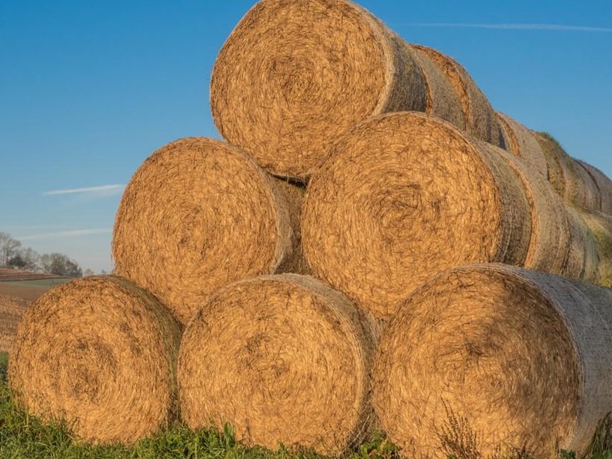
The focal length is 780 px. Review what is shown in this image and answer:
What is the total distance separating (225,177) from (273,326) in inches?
55.8

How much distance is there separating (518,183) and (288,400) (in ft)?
8.09

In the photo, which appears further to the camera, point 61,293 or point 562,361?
point 61,293

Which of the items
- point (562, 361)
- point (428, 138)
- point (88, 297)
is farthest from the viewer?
point (88, 297)

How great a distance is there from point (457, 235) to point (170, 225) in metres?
2.61

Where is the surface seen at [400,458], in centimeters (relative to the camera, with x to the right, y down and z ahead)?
(67, 163, 556)

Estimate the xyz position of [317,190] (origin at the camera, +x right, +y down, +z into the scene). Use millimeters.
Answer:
(92, -316, 6343)

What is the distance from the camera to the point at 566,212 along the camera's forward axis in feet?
22.6

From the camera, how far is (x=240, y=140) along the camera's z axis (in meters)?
7.03

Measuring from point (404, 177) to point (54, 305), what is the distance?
11.4 ft

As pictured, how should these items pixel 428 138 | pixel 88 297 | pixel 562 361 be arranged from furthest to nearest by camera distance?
pixel 88 297 > pixel 428 138 > pixel 562 361

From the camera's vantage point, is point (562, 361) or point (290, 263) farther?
point (290, 263)

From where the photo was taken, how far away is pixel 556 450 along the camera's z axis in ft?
16.4

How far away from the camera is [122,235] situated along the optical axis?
7.24 m

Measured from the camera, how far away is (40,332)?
7.33 meters

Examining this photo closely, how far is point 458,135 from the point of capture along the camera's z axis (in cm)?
579

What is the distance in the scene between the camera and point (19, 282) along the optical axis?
1244 inches

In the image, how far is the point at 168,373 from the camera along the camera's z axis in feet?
21.9

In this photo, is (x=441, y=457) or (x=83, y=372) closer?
(x=441, y=457)

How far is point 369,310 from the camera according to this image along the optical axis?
20.0ft

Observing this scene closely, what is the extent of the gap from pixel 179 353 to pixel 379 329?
67.9 inches

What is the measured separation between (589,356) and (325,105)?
2966 mm

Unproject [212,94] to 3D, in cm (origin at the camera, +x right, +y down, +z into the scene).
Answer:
(-86, -125, 726)
